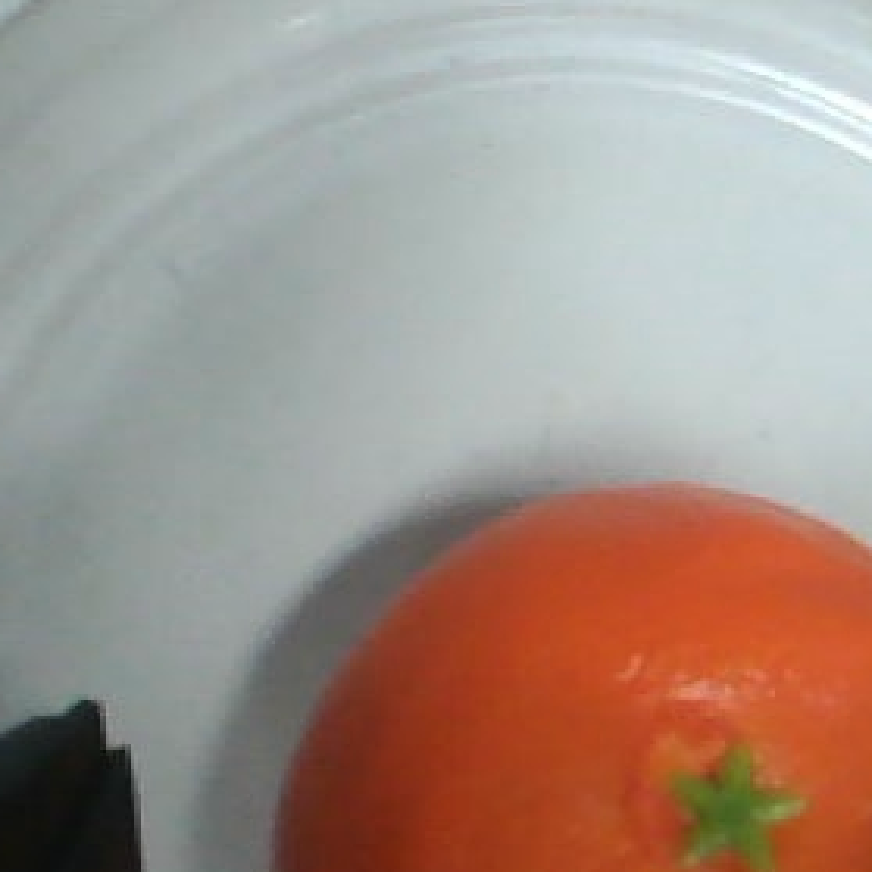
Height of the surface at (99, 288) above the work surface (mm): 0
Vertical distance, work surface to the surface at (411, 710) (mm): 47
